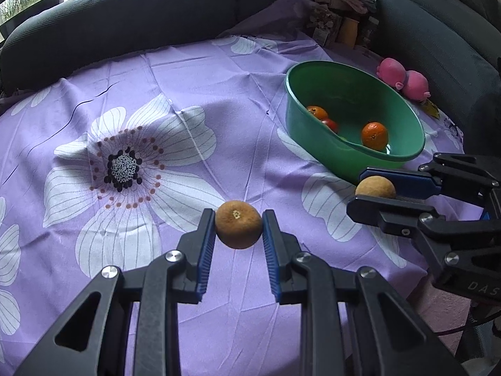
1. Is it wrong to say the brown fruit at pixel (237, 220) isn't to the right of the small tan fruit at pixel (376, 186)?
no
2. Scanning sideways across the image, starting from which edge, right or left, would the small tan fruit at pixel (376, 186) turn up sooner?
right
